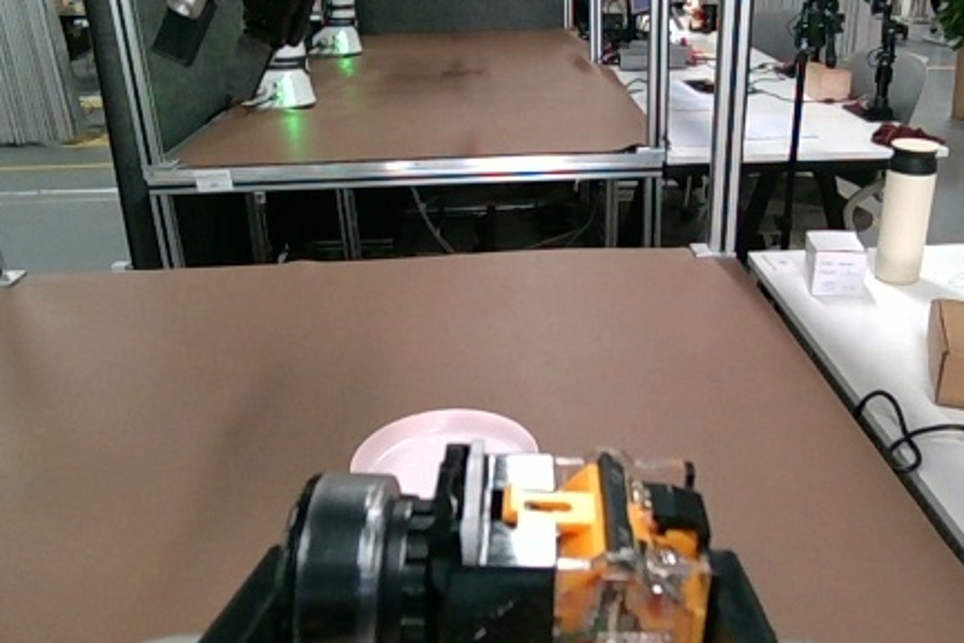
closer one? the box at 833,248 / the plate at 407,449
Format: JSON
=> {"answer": "plate"}
